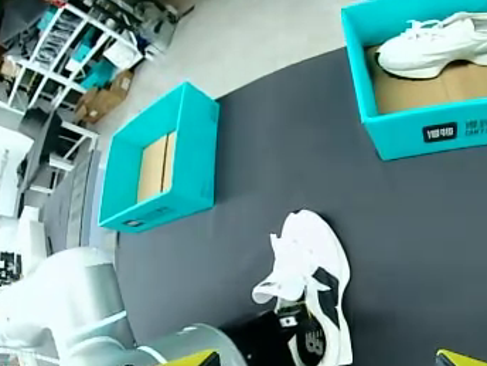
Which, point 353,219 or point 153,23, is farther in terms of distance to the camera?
point 153,23

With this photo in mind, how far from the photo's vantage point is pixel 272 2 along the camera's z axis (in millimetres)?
2309

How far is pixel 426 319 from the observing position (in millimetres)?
364

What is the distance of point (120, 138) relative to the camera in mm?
942

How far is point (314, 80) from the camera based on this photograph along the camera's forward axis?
0.655m

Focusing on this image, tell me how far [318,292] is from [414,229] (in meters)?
0.191

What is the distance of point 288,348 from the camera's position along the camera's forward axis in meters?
0.309

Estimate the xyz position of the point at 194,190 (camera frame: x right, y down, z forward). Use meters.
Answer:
(-0.111, 0.014, 0.674)

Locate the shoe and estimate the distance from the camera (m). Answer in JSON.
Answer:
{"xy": [304, 268], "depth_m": 0.459}

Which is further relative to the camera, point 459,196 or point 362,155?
point 362,155

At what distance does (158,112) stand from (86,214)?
0.798m

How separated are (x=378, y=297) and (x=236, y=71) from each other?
205.8 centimetres

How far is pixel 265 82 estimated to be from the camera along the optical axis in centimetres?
75.1

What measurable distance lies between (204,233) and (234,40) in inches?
84.42

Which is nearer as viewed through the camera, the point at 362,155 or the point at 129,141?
the point at 362,155

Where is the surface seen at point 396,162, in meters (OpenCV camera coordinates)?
(0.267, -0.045, 0.479)

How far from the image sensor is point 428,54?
440 millimetres

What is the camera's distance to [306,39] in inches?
73.47
